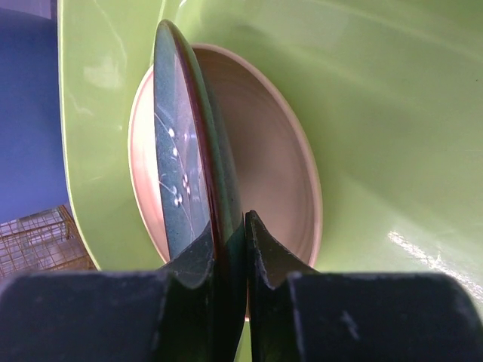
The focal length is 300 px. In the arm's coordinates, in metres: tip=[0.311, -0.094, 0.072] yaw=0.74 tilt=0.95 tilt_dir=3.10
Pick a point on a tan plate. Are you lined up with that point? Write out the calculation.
Tan plate: pixel (277, 175)
Where the gripper would land if lowered vertically: (280, 199)
Offset right in the picture ≈ -0.004 m
Offset up in the picture ≈ 0.015 m
Picture right, in the arm's axes = (cos(yaw), sin(yaw)) = (cos(0.74), sin(0.74)) = (0.738, 0.674)
Picture up, in the arm's axes = (-sin(yaw), cos(yaw)) = (-0.674, 0.738)
Move = offset right × picture right + offset up × picture up = -0.004 × (0.738, 0.674) + 0.015 × (-0.674, 0.738) = (-0.013, 0.008) m
Goal = tip + move = (0.311, -0.094) + (-0.013, 0.008) = (0.298, -0.086) m
Distance to move = √((-0.013)² + 0.008²) = 0.015 m
Lined up (within 0.02 m)? 0.015 < 0.02, so yes
